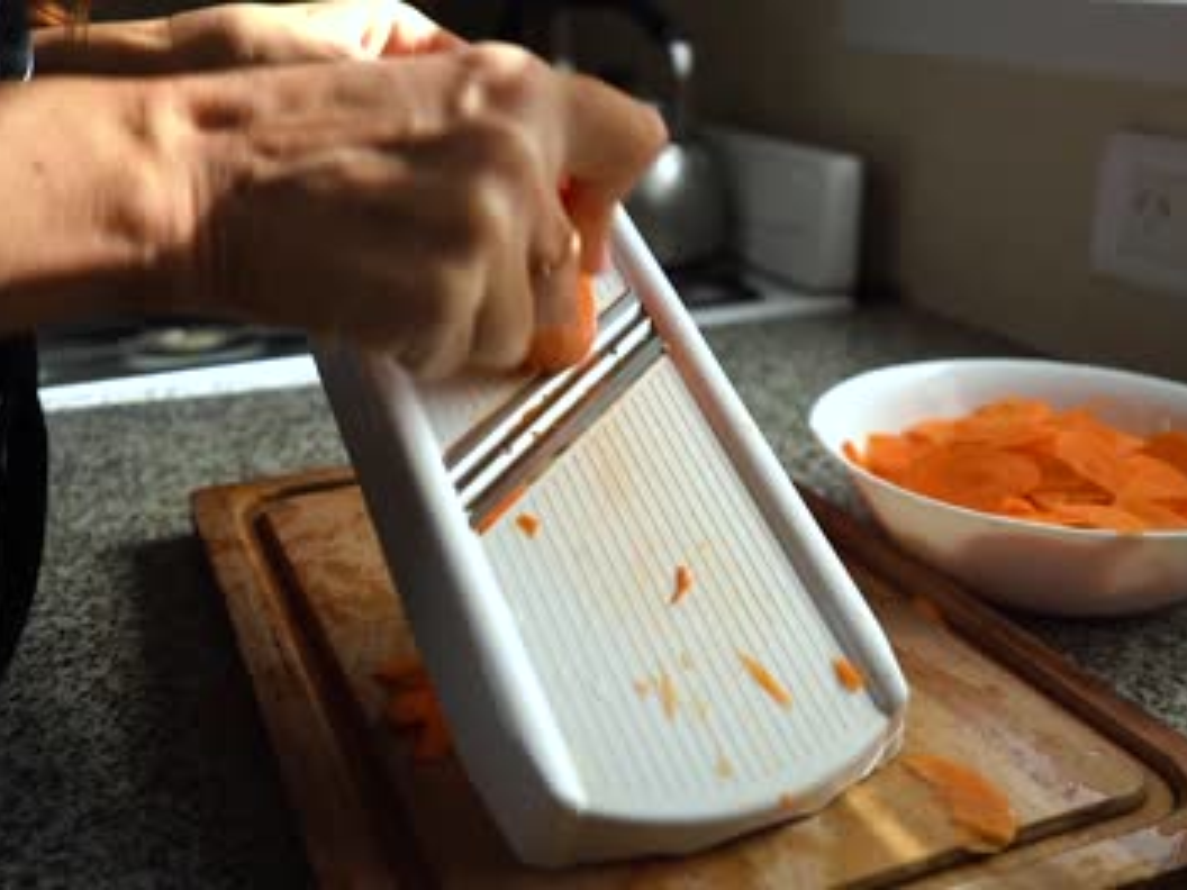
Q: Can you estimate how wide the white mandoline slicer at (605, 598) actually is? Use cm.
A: ~15.4 cm.
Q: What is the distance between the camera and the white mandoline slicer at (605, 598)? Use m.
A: ~0.737 m.
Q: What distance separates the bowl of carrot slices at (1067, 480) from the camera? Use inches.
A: ~36.3 in.
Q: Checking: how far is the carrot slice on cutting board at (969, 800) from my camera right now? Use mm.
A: ~744 mm.
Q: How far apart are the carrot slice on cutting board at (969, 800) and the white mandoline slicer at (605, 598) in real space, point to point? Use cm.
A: ~15.8 cm.
